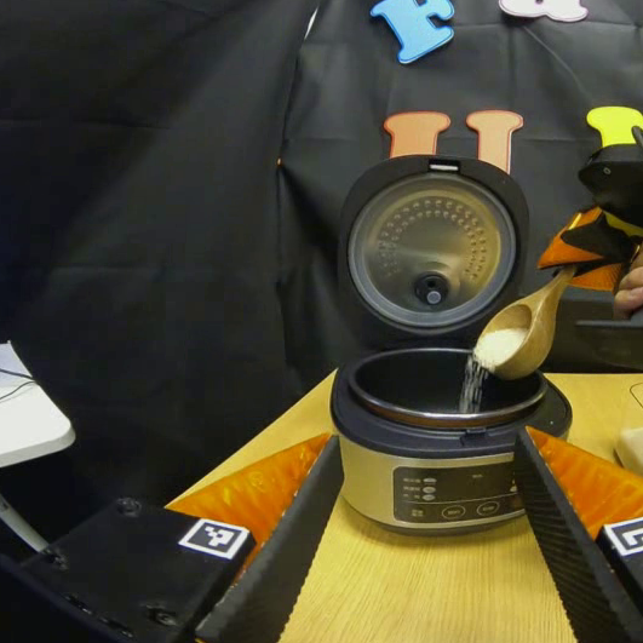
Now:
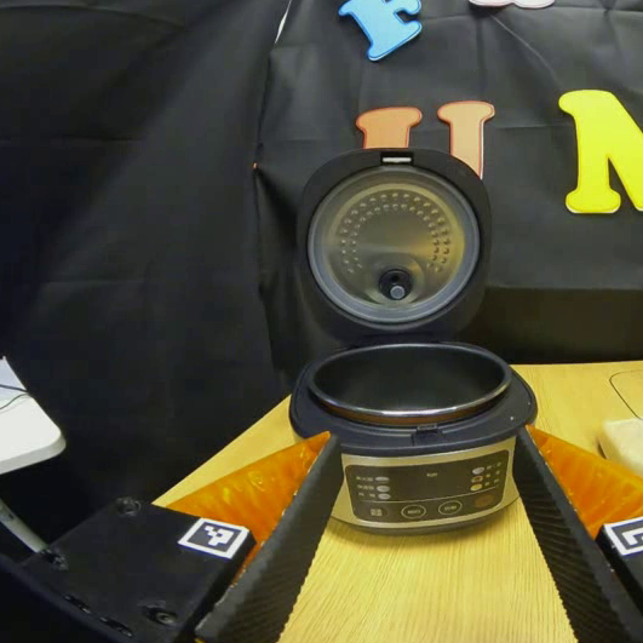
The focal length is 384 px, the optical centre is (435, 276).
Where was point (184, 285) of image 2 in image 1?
[201, 278]
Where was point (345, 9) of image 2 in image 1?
[377, 9]
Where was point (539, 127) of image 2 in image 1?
[566, 141]
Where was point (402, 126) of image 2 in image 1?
[430, 131]
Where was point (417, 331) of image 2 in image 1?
[449, 336]
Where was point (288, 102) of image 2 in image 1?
[316, 100]
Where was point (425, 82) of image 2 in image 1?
[454, 89]
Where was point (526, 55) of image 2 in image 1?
[556, 67]
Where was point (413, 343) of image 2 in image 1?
[448, 348]
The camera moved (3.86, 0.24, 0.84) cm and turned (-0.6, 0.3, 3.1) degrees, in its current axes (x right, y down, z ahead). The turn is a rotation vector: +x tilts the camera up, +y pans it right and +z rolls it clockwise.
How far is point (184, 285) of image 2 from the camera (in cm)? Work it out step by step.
Same point in image 1: (201, 278)
Lens distortion: too large to triangulate
Depth ~ 72.1 cm
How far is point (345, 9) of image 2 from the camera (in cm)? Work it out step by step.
Same point in image 1: (377, 9)
Lens distortion: too large to triangulate
Depth ~ 79.8 cm
